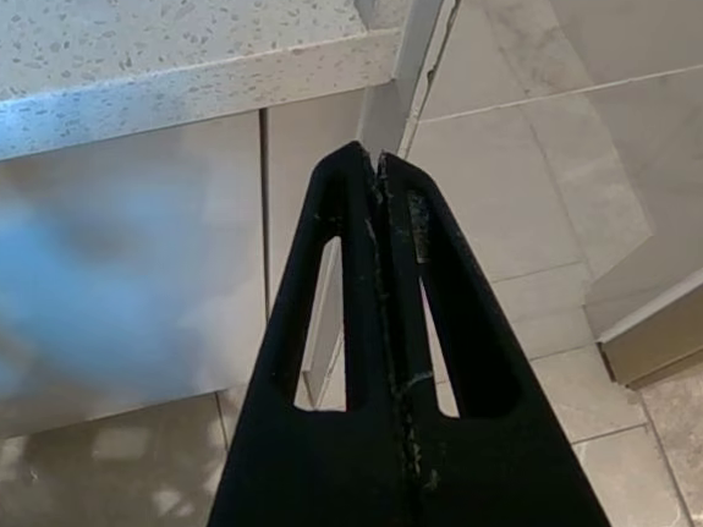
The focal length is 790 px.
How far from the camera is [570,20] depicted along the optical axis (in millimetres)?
296

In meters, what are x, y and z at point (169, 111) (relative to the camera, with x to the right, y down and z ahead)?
(-0.072, -0.060, 0.303)

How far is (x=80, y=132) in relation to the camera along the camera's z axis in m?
0.299

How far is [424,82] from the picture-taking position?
30.9cm

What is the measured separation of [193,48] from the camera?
288 millimetres

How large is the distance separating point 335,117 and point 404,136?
1.93 inches

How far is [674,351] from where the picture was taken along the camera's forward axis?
91.5 cm

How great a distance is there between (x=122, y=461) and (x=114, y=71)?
0.785m

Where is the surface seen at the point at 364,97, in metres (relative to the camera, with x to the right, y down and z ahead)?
(0.006, -0.078, 0.365)

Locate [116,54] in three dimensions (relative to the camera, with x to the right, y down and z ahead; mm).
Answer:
(-88, -78, 285)

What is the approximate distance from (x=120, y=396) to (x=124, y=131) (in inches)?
24.51

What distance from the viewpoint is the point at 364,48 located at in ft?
0.997

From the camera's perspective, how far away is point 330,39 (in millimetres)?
295

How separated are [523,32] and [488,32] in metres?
0.016

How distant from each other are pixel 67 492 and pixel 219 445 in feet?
0.628

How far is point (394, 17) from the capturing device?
293 mm

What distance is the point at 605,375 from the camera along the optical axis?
106.0 cm

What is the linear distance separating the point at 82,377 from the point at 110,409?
18.6 cm
